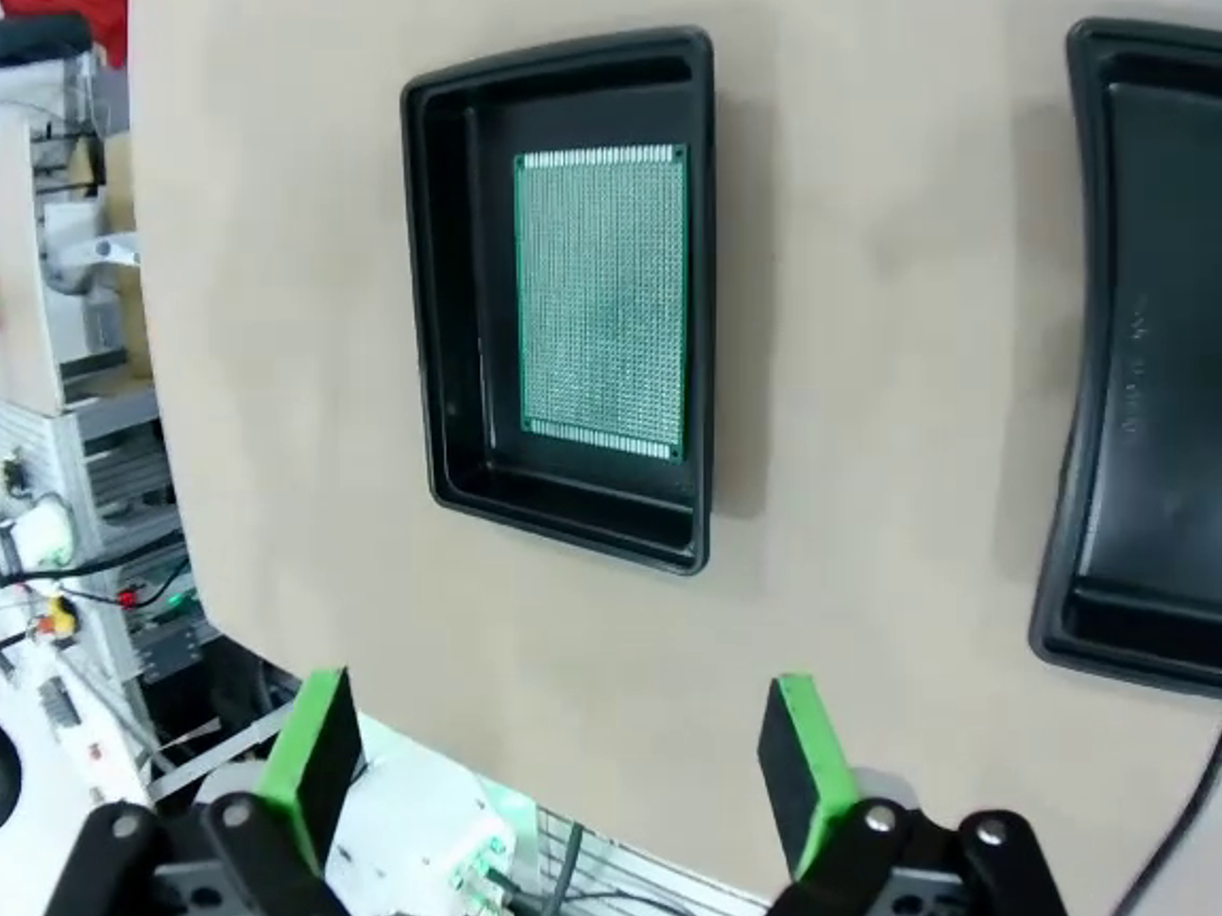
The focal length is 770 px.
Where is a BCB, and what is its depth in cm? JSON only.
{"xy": [602, 300], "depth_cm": 29.0}
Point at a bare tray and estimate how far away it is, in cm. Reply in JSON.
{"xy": [1144, 353], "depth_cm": 18.0}
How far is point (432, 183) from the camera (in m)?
0.295
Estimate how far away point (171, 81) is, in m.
0.440
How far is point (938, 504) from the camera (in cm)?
23.5
